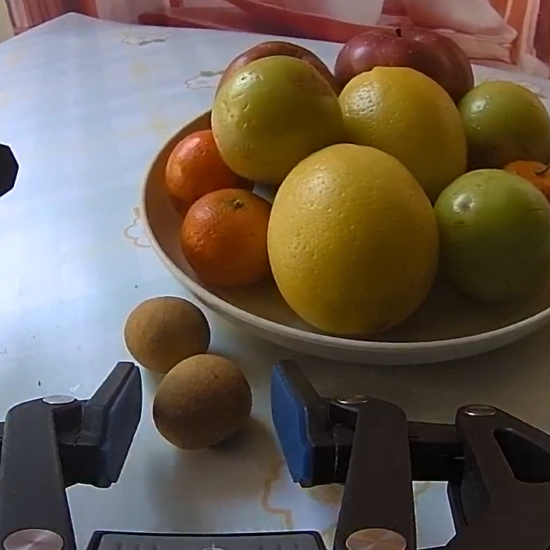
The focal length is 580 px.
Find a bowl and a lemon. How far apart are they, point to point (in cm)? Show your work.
Bowl: pixel (451, 323), depth ≈ 18.4 cm
Lemon: pixel (351, 224), depth ≈ 16.0 cm
Offset across the image ≈ 5.4 cm
Depth offset = 18.4 - 16.0 = 2.4 cm
Total distance = sqrt(offset across the image^2 + depth offset^2) = sqrt(5.4^2 + 2.4^2) = 5.9 cm
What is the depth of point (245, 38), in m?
0.461
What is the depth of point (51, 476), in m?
0.072
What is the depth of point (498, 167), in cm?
22.3
